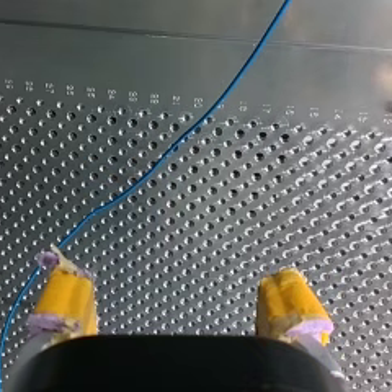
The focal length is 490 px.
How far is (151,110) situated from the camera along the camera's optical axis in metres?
0.449

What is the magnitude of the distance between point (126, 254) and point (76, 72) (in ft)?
0.639

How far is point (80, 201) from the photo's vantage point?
50.4cm

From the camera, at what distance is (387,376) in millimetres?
545

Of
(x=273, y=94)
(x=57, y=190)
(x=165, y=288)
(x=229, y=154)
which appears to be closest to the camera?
(x=273, y=94)

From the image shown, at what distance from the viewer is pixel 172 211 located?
1.616 ft

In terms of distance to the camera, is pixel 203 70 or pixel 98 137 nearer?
pixel 203 70

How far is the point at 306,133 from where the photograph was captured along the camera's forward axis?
43.8 cm

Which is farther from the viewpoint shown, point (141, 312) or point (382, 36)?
point (141, 312)

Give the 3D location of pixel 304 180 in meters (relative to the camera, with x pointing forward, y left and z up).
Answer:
(0.461, -0.100, 0.014)

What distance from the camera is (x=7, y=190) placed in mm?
511

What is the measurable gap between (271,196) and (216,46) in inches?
5.80

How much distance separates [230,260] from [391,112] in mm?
205

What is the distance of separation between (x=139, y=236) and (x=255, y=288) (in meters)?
0.134

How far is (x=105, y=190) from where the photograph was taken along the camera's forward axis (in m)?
0.494

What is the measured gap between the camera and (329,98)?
1.386 feet

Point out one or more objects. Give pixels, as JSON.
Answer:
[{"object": "blue cable", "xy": [161, 163]}]

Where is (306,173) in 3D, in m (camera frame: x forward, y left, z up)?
(0.455, -0.100, 0.020)
